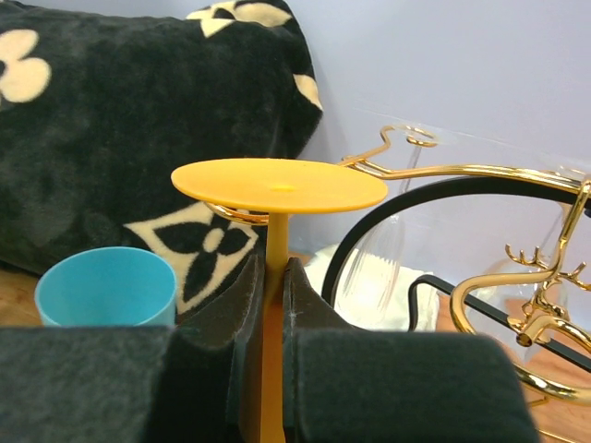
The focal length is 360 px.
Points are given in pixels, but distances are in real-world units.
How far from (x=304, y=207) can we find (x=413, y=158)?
464 mm

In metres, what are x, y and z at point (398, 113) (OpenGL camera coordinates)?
(0.147, 0.147, -0.499)

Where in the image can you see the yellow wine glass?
[277, 185]

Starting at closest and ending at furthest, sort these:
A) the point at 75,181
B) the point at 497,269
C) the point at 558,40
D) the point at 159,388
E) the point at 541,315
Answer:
the point at 159,388, the point at 541,315, the point at 75,181, the point at 558,40, the point at 497,269

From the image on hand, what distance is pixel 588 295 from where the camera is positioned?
1.801 ft

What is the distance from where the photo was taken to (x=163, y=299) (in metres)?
0.262

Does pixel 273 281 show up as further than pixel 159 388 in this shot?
Yes

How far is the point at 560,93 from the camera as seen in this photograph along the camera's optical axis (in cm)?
44.0

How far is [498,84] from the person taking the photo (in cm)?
45.3

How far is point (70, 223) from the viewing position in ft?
1.085

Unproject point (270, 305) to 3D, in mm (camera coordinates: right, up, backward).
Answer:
(-8, -29, -121)

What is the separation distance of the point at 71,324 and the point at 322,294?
0.184m

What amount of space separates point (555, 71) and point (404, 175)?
1.177 ft

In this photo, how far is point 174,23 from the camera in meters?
0.389

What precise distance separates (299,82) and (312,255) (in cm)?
26.6

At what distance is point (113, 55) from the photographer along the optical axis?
34.2 centimetres

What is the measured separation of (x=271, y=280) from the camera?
130 millimetres

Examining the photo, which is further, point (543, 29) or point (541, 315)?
point (543, 29)
